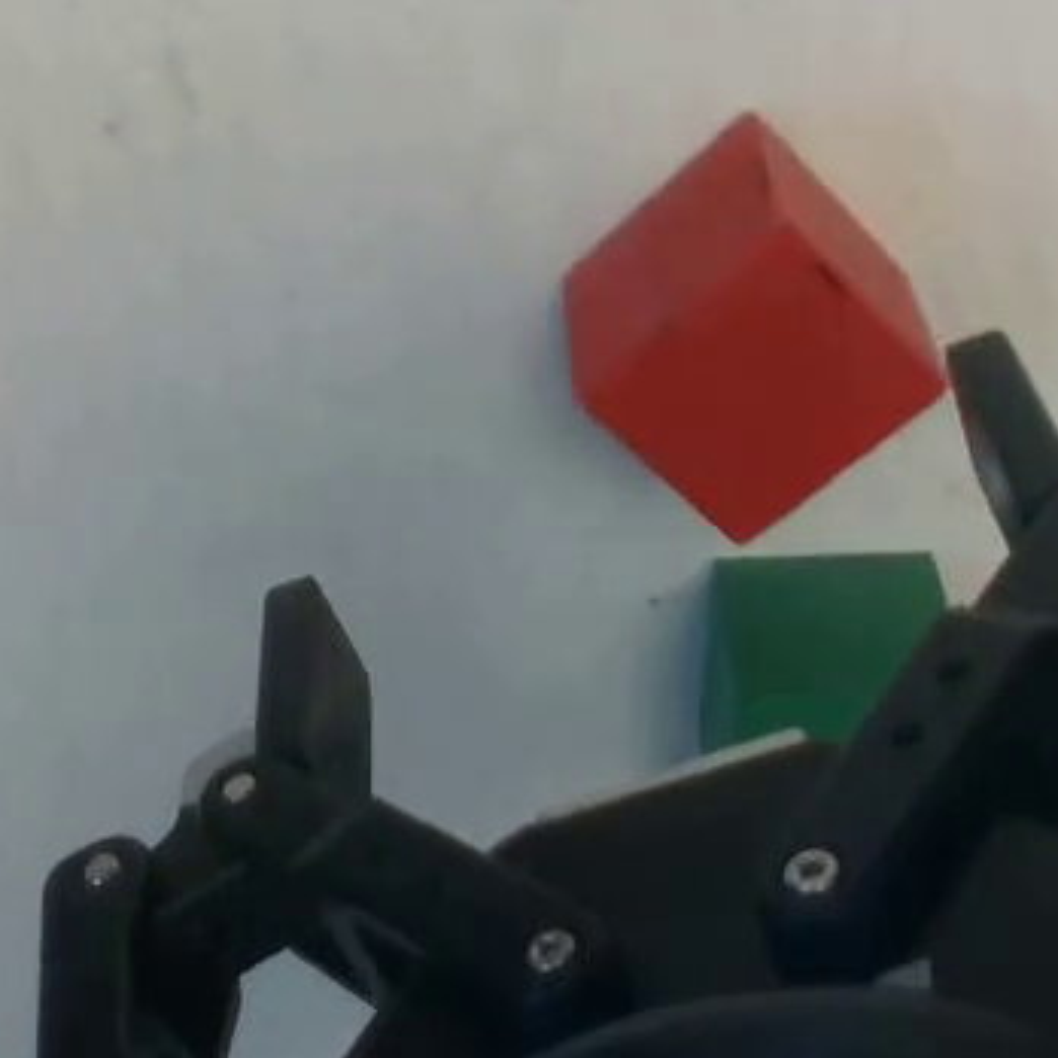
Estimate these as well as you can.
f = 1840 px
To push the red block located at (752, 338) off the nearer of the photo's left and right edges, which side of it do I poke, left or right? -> left
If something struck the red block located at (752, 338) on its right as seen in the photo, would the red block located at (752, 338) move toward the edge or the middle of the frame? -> the middle
